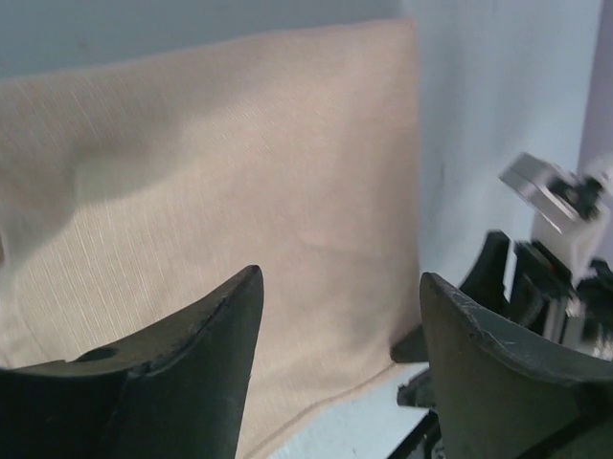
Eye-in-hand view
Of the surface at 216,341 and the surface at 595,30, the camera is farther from the surface at 595,30.
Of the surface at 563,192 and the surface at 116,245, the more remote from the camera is the surface at 563,192.
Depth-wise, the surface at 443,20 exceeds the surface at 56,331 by 9.6 cm.
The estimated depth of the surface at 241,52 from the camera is 18.8 cm.
